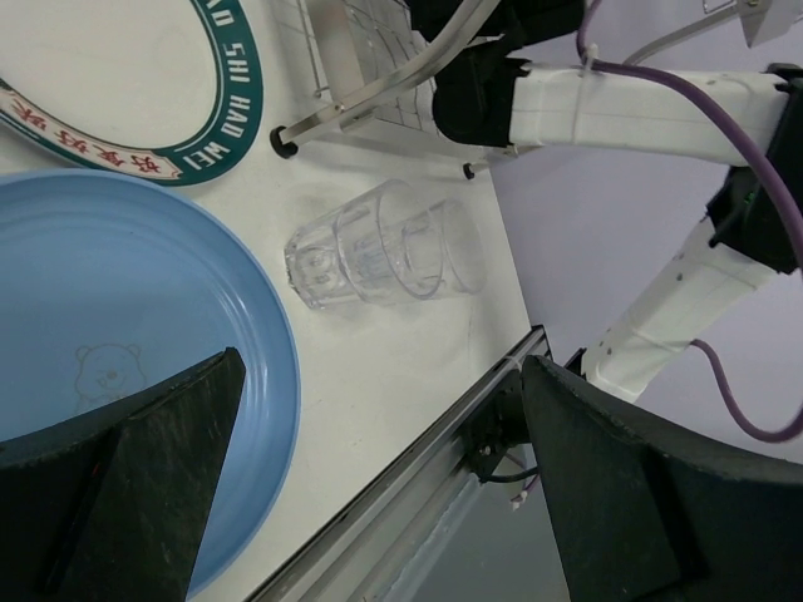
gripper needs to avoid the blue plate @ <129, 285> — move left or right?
Right

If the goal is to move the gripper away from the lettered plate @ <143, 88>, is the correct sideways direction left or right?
Right

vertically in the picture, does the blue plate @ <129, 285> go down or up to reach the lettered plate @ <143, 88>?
Up

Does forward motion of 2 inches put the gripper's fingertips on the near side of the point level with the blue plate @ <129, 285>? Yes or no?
Yes

